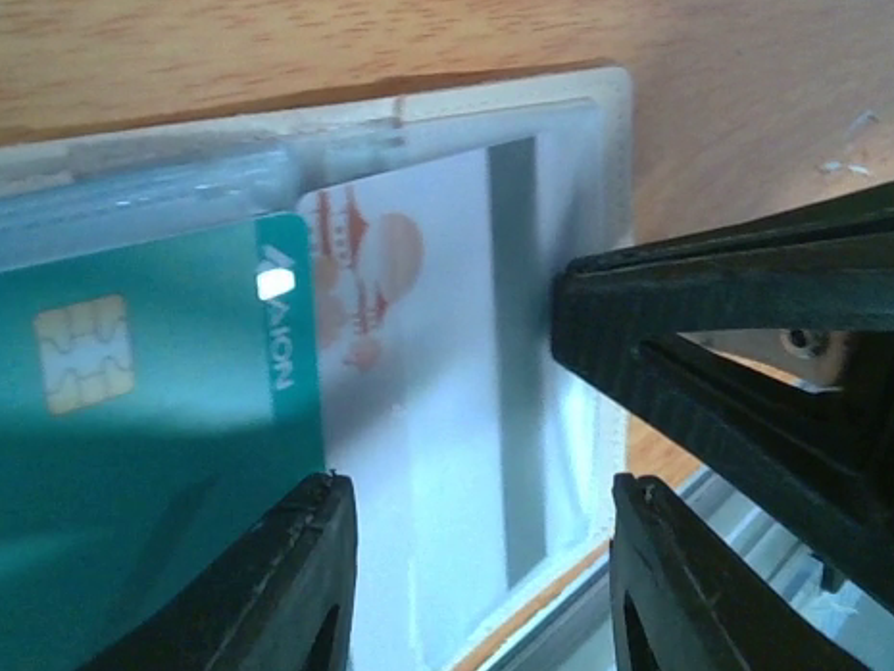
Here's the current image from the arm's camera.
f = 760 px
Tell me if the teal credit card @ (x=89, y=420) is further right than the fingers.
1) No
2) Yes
1)
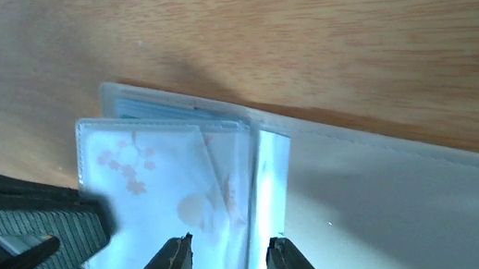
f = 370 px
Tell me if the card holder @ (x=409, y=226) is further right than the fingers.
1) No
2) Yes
2)
